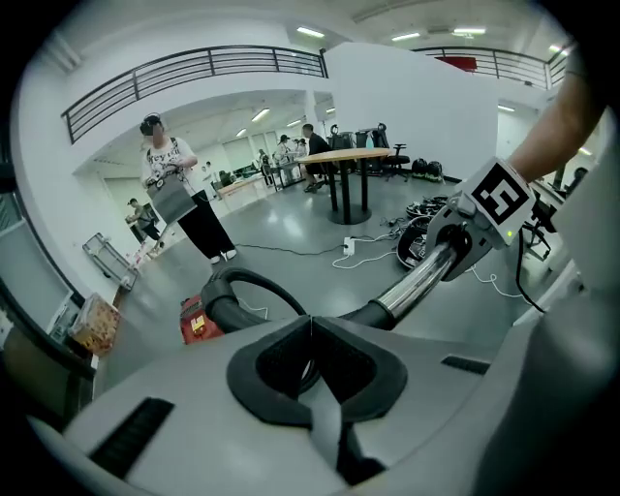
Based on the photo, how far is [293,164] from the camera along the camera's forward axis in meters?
3.445

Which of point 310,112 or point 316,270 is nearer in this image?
point 316,270

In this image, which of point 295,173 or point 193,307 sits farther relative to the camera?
point 295,173

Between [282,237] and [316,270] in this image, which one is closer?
[316,270]

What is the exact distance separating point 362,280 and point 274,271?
0.739 m

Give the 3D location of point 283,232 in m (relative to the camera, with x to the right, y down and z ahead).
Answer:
(-0.332, -0.158, 1.785)

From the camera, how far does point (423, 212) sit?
1392 millimetres

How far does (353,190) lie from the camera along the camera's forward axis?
252.8 cm

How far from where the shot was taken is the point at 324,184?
2986mm

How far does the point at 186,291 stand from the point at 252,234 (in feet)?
3.435

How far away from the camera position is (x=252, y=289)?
1.150m

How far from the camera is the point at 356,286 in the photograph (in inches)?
39.23

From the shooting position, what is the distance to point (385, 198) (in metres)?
2.048

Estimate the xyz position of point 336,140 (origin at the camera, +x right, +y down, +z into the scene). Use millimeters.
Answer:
(660, -2616, 3219)

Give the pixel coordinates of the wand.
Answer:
(416, 282)

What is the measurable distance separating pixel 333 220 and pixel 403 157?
232.9cm

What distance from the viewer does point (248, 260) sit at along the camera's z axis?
147.3cm

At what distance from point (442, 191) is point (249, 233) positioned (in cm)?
324.6
